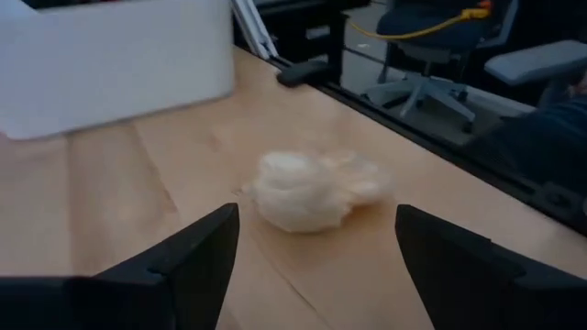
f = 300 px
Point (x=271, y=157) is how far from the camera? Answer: 14.4 centimeters
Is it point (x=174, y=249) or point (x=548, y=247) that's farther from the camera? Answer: point (x=548, y=247)
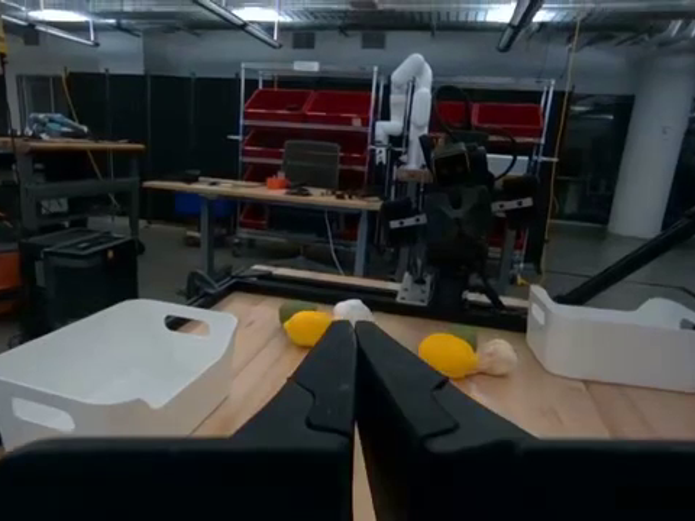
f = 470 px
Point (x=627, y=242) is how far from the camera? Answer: 474.9 centimeters
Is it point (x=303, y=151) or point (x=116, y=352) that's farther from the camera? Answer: point (x=303, y=151)
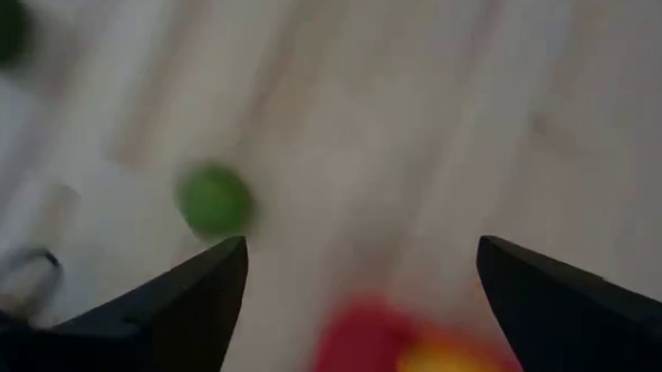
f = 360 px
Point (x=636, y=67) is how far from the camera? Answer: 24.9 centimeters
